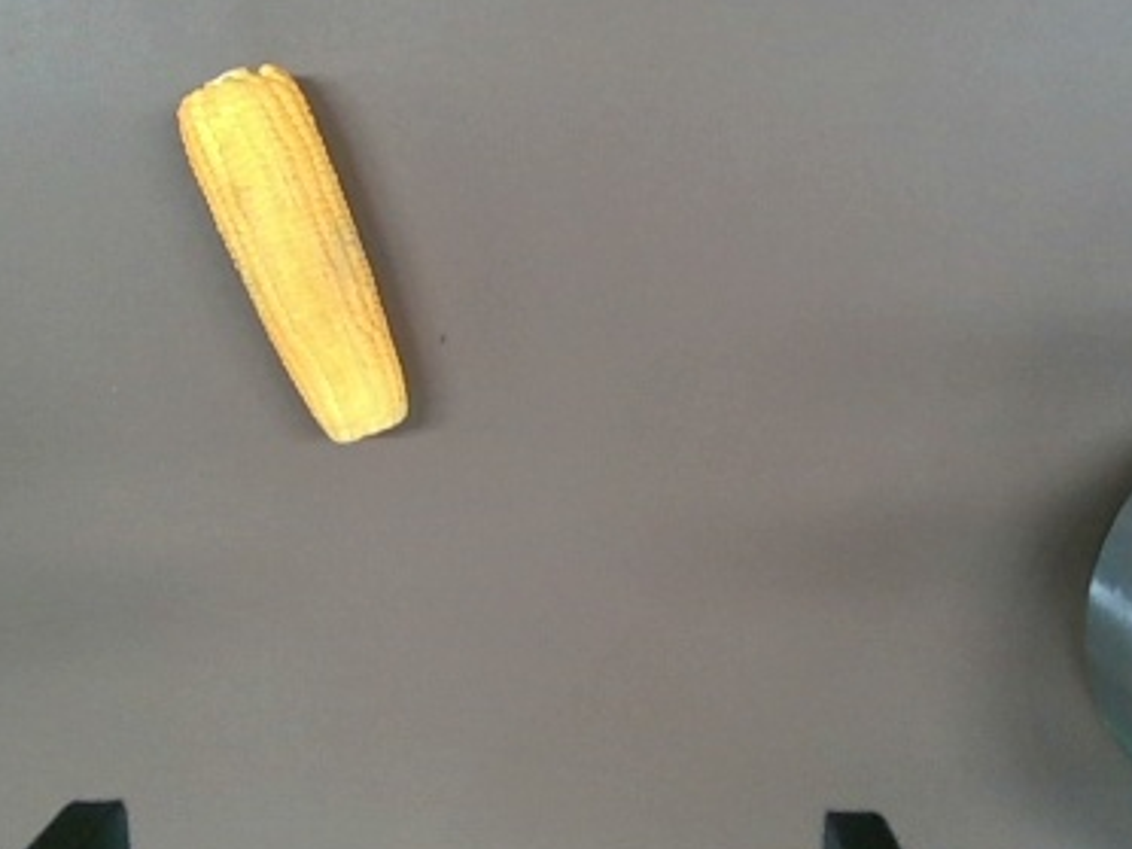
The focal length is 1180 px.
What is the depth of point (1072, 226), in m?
0.501
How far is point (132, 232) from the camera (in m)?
0.503
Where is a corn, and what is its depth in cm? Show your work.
Pixel: (257, 147)
Edge pixels: (225, 74), (368, 433)
Apparent span = √((368 - 225)² + (433 - 74)²) = 386 px
Real span ≈ 15.2 cm
Distance from the camera = focal length · real span / apparent span = 1180 · 15.2 / 386 = 46.5 cm
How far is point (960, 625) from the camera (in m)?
0.547
